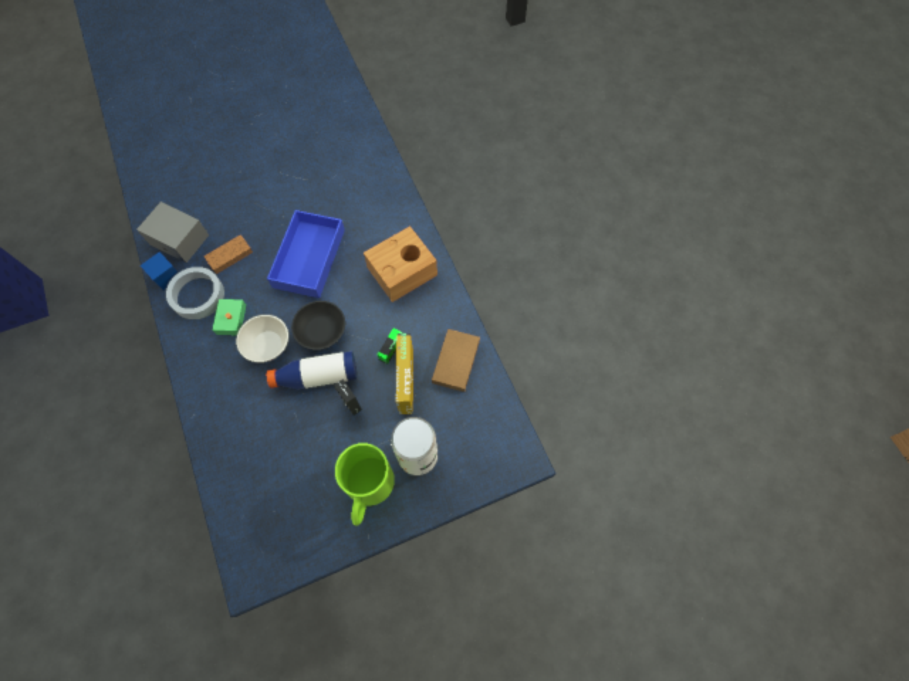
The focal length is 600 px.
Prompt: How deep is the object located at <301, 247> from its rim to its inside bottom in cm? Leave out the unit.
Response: 3.2

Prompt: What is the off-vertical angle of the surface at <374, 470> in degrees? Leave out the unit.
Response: 90

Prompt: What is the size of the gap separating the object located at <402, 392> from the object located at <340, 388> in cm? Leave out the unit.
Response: 6.4

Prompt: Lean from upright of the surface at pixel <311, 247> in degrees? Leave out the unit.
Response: 90

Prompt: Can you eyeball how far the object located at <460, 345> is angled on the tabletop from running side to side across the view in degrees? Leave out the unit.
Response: 74

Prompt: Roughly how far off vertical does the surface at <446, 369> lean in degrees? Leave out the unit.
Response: 90

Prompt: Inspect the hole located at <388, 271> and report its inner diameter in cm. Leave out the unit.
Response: 2.4

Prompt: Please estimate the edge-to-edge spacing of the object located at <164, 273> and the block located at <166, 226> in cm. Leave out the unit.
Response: 1.5

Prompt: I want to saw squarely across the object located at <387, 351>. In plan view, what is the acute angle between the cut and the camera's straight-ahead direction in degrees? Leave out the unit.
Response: 63

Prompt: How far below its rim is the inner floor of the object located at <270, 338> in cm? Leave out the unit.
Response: 2.8

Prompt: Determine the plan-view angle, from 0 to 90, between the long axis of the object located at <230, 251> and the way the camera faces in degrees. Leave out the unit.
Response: 53

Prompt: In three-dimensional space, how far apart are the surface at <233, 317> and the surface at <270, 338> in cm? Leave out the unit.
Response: 7.6

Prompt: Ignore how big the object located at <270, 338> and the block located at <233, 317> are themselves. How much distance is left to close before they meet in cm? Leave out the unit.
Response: 1.3

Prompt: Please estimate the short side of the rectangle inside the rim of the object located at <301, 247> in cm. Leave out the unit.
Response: 8.7

